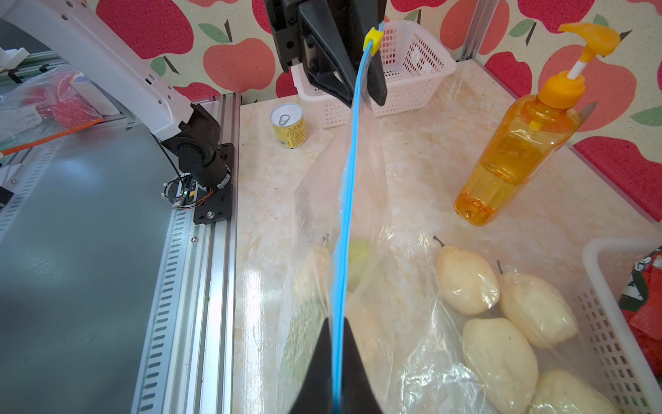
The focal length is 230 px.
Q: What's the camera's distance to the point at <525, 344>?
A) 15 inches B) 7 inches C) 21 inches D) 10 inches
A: D
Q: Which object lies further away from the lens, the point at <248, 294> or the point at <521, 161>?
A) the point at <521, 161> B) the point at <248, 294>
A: B
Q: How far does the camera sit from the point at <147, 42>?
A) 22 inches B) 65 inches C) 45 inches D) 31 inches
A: A
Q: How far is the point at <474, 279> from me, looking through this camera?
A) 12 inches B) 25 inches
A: A
